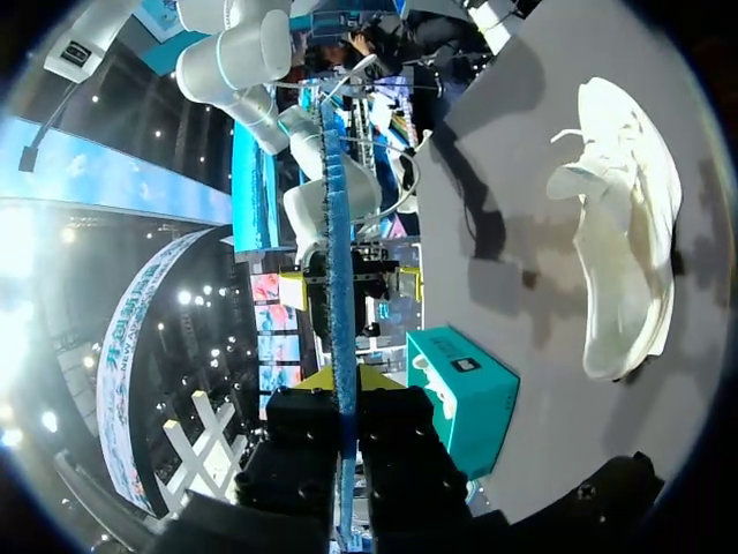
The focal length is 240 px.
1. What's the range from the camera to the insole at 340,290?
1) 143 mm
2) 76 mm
2
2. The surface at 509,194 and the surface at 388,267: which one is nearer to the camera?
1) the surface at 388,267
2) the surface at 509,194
1
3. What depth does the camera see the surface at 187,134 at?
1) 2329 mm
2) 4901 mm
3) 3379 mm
3
